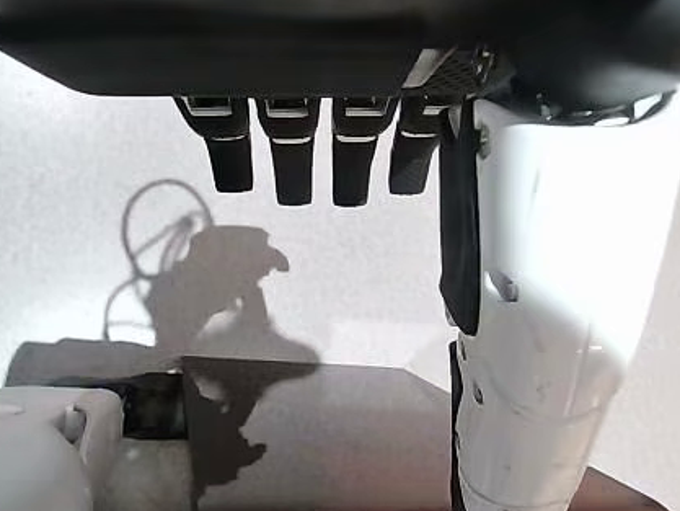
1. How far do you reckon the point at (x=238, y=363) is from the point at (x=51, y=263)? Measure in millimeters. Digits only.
210
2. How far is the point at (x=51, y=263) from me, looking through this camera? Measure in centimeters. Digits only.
51.8
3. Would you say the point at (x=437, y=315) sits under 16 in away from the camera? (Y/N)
N
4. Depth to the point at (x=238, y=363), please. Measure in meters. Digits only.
0.545
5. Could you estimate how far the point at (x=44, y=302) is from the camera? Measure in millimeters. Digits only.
511
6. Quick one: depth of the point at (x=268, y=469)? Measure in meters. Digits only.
0.280
